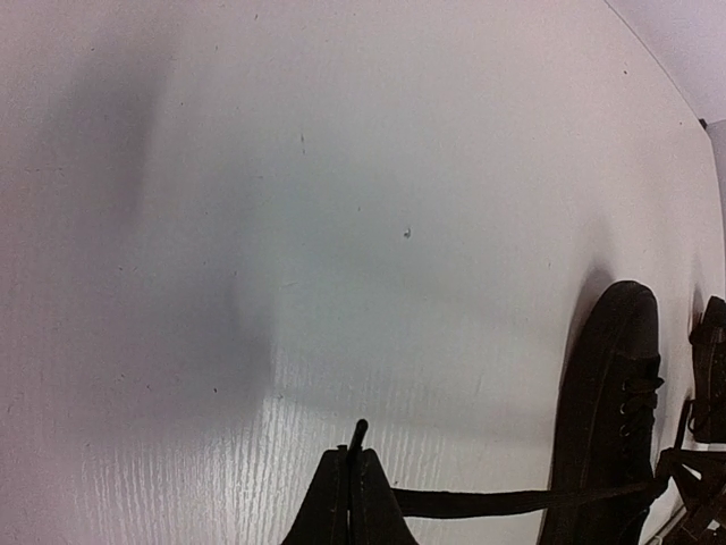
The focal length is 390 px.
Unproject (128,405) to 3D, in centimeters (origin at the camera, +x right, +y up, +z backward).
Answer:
(-8.2, -5.1, -11.8)

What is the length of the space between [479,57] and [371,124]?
102mm

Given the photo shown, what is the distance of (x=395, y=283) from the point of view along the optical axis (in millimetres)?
169

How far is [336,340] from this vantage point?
155 mm

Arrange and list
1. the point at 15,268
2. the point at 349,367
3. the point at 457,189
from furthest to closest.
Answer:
the point at 457,189 > the point at 349,367 > the point at 15,268

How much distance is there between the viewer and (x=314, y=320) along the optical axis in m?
0.152

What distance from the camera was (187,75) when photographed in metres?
0.134

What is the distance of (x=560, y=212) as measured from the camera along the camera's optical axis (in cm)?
22.9

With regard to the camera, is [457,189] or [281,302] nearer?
[281,302]

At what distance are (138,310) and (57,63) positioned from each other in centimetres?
10.8

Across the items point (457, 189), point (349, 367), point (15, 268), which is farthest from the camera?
point (457, 189)

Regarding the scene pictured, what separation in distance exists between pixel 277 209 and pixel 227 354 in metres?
0.059

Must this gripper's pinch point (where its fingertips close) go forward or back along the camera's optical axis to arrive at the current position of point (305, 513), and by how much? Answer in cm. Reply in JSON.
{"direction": "back", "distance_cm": 3.1}

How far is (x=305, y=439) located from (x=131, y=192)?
11.8 cm

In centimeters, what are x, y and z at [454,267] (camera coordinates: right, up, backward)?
(4.9, -0.1, -18.4)

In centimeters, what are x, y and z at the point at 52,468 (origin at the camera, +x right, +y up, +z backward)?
(-11.4, -7.7, -10.1)

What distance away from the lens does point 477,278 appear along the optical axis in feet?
0.625

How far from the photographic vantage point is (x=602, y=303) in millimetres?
220

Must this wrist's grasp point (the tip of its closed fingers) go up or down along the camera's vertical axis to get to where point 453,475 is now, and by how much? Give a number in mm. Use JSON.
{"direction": "down", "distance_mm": 59}

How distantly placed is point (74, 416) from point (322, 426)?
99 mm

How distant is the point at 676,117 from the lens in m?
0.406

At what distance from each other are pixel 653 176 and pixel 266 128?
40.3 centimetres

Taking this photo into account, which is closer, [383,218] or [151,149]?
[151,149]

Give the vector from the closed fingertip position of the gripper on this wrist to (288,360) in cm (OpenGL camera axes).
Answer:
(-2.6, 1.5, -5.3)

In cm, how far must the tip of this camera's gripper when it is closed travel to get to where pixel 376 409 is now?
6.9

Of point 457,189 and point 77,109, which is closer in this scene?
point 77,109

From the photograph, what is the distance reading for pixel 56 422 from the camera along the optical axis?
4.13 inches
